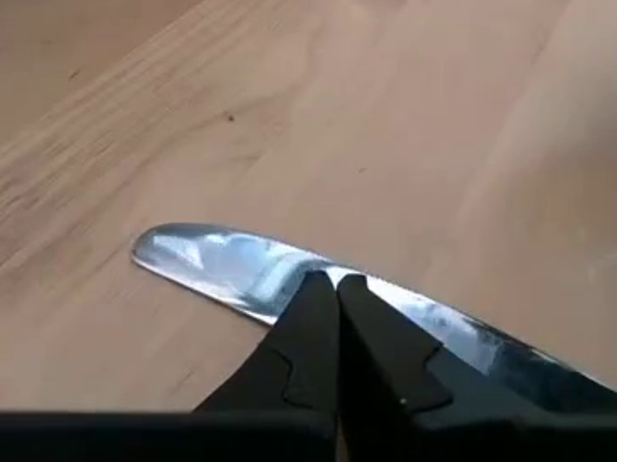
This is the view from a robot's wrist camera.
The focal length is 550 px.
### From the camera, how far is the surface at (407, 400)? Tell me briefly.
The surface at (407, 400) appears at a camera distance of 2.5 inches.

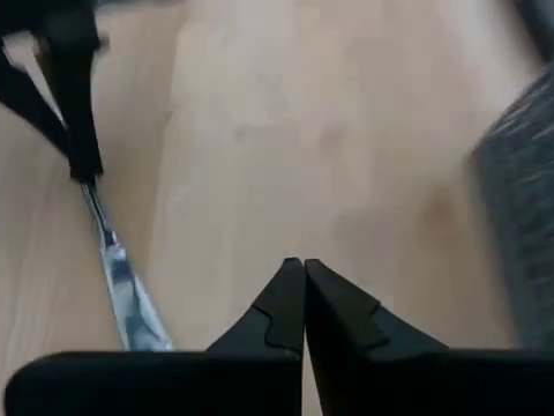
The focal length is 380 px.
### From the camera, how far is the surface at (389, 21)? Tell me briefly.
The surface at (389, 21) appears at a camera distance of 12.5 inches.

